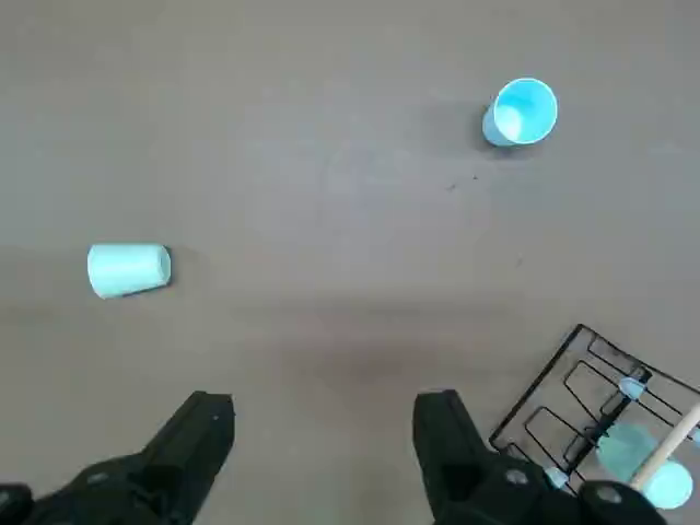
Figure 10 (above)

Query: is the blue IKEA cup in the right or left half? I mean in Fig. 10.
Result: Right
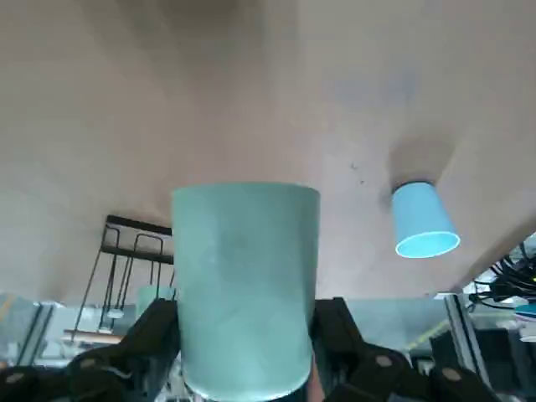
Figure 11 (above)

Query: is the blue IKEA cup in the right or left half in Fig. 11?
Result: Right
